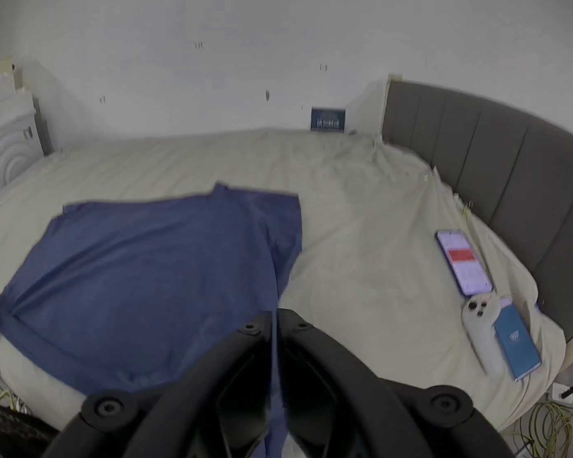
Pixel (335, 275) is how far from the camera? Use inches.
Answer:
14.2
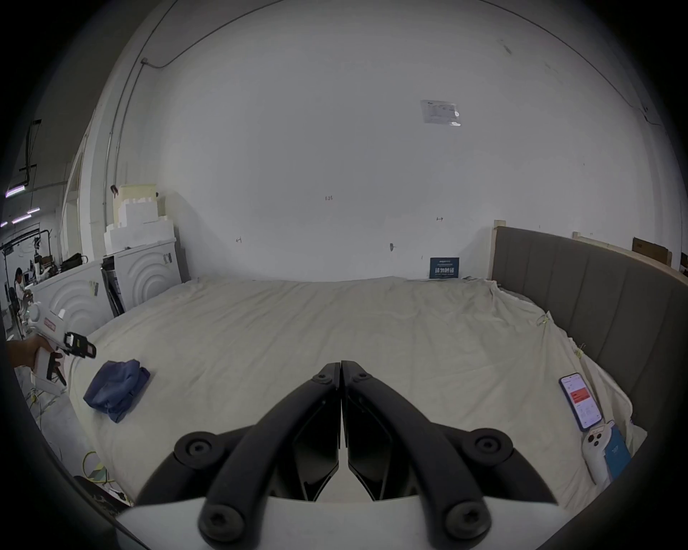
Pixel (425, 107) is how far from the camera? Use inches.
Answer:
32.4
